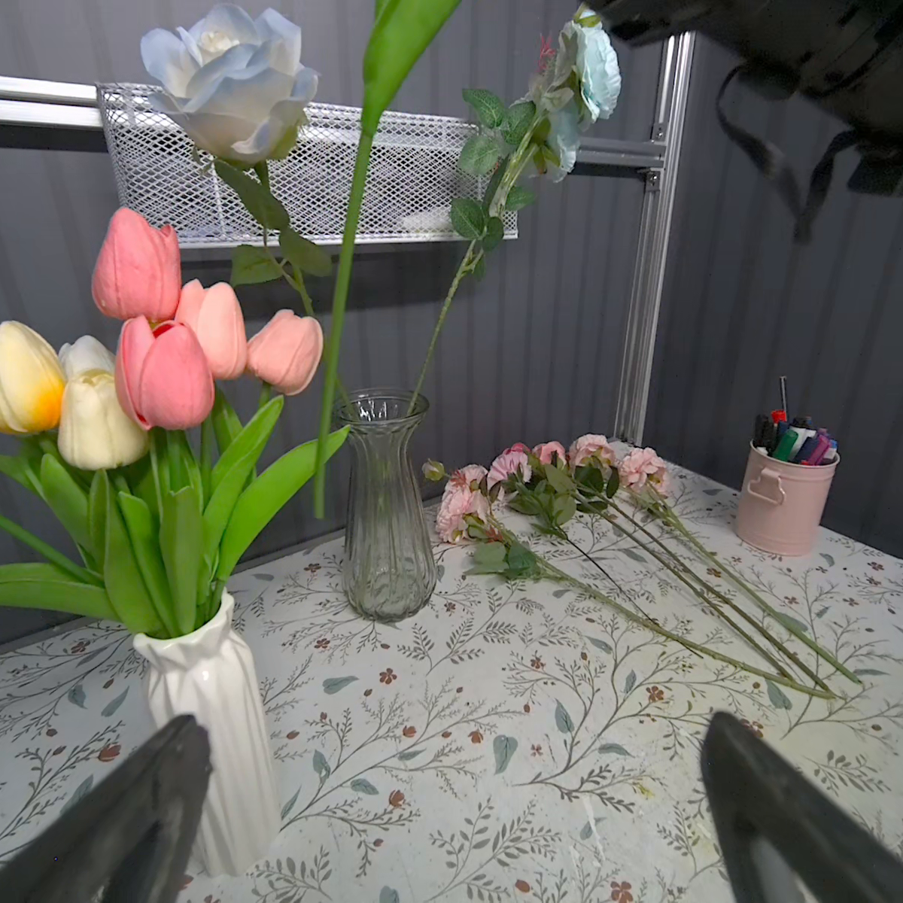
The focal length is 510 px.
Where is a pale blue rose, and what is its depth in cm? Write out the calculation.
Pixel: (236, 83)
Endpoints: (165, 112), (299, 63)
Span in pixels = √((299 - 165)² + (112 - 63)²) = 143 px
Real span ≈ 6.6 cm
Distance = focal length · real span / span in pixels = 510 · 6.6 / 143 = 23.5 cm
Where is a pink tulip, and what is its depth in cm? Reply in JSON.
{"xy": [136, 271], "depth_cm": 22.0}
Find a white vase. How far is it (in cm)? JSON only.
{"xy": [202, 682], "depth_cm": 27.5}
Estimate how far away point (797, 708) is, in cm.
43.5
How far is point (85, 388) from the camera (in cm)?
21.6
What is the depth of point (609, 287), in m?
0.867
